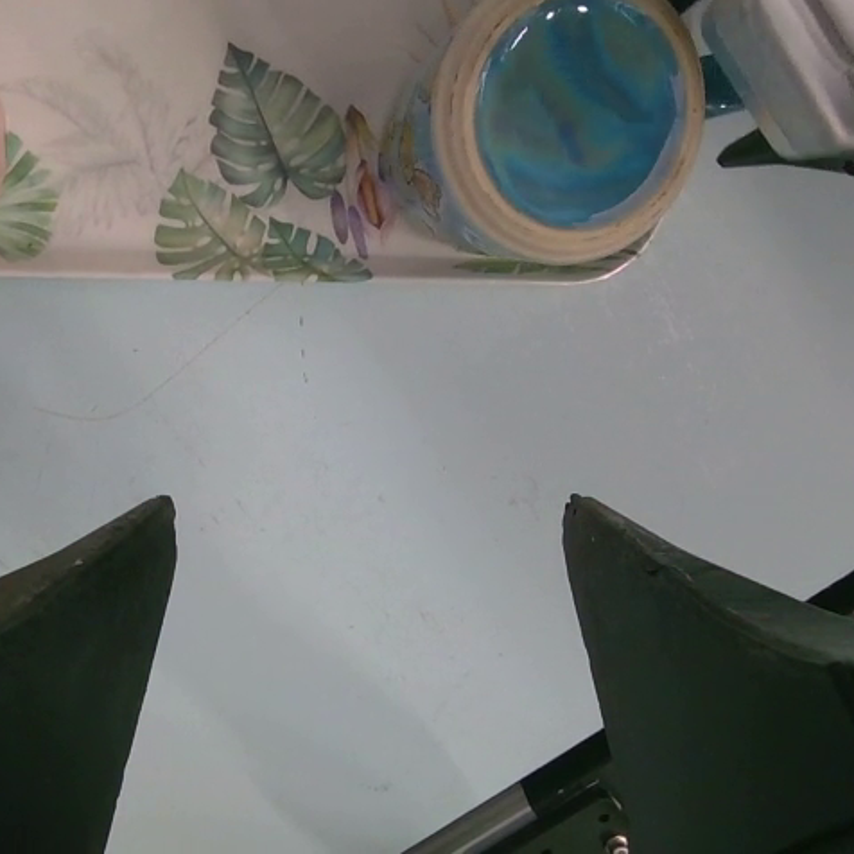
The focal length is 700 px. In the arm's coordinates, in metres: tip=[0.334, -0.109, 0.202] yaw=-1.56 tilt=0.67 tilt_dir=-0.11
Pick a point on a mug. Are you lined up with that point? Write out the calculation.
Mug: pixel (540, 140)
Where the gripper would land if it went straight down: (336, 378)
Gap right in the image ≈ 0.056 m
Gap up in the image ≈ 0.086 m
Image right, in the arm's axes = (cos(yaw), sin(yaw)) = (cos(-1.56), sin(-1.56)) = (0.011, -1.000)
Image up, in the arm's axes = (-sin(yaw), cos(yaw)) = (1.000, 0.011)
Move = gap right · image right + gap up · image up = 0.056 · (0.011, -1.000) + 0.086 · (1.000, 0.011) = (0.087, -0.055) m
Target = tip + move = (0.334, -0.109) + (0.087, -0.055) = (0.421, -0.164) m
Length of the move = √(0.087² + (-0.055)²) = 0.103 m
Lined up (within 0.02 m)? 0.103 ≥ 0.02, so no
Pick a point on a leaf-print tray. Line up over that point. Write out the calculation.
Leaf-print tray: pixel (194, 131)
Where the gripper would land if it went straight down: (336, 378)
Gap right in the image ≈ -0.059 m
Gap up in the image ≈ 0.108 m
Image right, in the arm's axes = (cos(yaw), sin(yaw)) = (cos(-1.56), sin(-1.56)) = (0.011, -1.000)
Image up, in the arm's axes = (-sin(yaw), cos(yaw)) = (1.000, 0.011)
Move = gap right · image right + gap up · image up = -0.059 · (0.011, -1.000) + 0.108 · (1.000, 0.011) = (0.107, 0.060) m
Target = tip + move = (0.334, -0.109) + (0.107, 0.060) = (0.441, -0.049) m
Length of the move = √(0.107² + 0.060²) = 0.123 m
Lined up already (within 0.02 m)? 0.123 ≥ 0.02, so no
